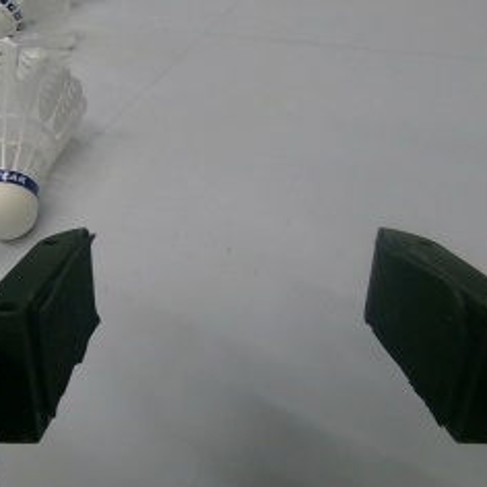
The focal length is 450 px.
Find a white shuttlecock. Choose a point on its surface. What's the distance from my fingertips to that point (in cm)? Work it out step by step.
Where the fingertips would meet: at (230, 273), depth ~ 11.2 cm
White shuttlecock: at (15, 91), depth ~ 18.6 cm
Ahead = object depth - fingertip depth = 18.6 - 11.2 = 7.4 cm
Right of the fingertips ~ -8.4 cm
Down from the fingertips ~ -7.1 cm
Total distance = sqrt(ahead**2 + right**2 + down**2) = sqrt(7.4**2 + (-8.4)**2 + (-7.1)**2) = 13.3 cm
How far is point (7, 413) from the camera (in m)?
0.070
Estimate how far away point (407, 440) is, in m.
0.118
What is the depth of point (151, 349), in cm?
14.5
